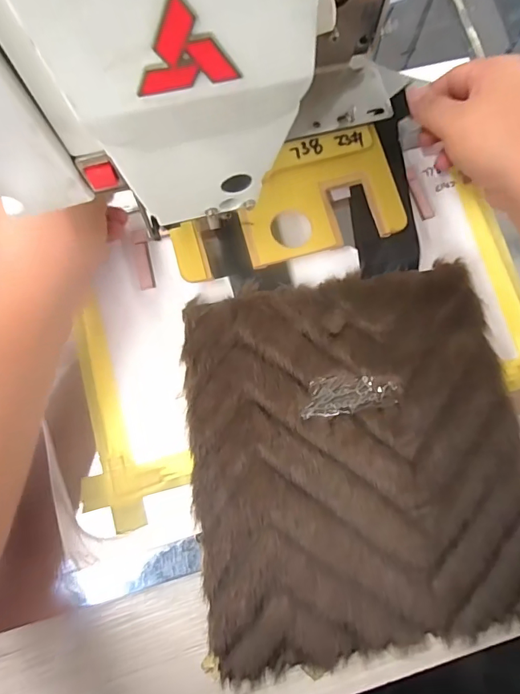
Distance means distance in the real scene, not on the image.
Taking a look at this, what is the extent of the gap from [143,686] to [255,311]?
282 mm

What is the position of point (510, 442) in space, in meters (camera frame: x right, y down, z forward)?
(0.184, 0.070, 0.311)

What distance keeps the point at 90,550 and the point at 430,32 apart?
724 mm

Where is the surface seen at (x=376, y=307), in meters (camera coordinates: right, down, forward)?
(0.089, -0.030, 0.331)

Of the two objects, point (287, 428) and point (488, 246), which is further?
point (488, 246)

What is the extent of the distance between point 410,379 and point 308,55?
8.91 inches

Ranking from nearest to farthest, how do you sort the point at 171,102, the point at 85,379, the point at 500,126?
the point at 171,102
the point at 500,126
the point at 85,379

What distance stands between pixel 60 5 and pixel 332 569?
1.061 ft

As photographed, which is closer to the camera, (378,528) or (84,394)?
(378,528)

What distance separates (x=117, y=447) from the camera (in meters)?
0.32

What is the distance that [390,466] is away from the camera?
30.7 centimetres

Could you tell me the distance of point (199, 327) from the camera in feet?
1.07

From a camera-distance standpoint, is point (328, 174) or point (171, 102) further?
point (328, 174)

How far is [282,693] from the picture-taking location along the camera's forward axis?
30.7 centimetres

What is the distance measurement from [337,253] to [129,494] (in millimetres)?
244

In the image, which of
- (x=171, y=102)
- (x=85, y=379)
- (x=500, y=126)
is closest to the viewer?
(x=171, y=102)

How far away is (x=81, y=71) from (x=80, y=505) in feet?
0.90

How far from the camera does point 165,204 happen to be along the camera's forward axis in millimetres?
254

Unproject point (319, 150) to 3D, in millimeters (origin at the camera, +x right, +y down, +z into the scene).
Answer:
(47, -156, 346)

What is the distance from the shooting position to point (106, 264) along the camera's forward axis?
0.36 m

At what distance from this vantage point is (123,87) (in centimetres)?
15.9

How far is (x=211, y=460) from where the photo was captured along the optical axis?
0.31 metres

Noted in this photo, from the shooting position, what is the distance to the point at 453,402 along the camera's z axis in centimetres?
31.5
